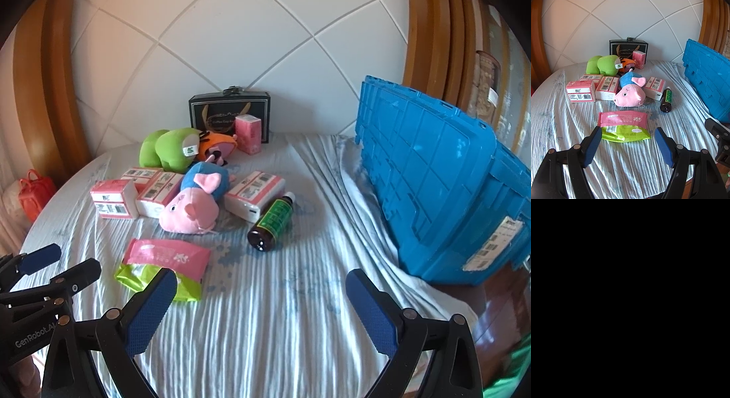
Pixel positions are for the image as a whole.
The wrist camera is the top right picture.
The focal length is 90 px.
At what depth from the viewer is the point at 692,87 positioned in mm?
512

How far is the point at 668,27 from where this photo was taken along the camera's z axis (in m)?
0.596

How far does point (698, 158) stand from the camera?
2.25 inches

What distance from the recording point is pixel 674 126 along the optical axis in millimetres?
318

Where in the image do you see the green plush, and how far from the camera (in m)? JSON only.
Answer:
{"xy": [603, 65], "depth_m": 0.452}

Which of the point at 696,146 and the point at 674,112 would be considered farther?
the point at 674,112

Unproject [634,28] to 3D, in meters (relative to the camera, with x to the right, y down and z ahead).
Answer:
(0.036, -0.561, 0.583)

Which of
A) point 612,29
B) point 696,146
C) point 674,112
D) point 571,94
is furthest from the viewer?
point 612,29

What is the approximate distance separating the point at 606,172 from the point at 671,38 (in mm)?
1004

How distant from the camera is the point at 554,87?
1.437 ft

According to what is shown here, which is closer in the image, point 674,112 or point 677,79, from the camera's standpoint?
point 674,112

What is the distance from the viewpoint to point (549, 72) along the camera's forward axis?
0.556 m

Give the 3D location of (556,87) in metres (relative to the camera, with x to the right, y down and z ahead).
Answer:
(-0.447, -0.078, 0.436)

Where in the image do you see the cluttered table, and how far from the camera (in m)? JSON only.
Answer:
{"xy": [551, 122], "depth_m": 0.278}

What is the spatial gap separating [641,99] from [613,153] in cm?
20.3

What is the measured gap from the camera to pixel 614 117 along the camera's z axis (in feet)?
0.993

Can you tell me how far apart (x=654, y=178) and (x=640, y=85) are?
326 mm

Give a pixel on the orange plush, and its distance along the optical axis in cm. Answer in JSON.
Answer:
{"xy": [627, 64], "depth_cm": 50.9}

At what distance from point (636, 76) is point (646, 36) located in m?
0.513

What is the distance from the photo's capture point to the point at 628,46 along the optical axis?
57.7cm
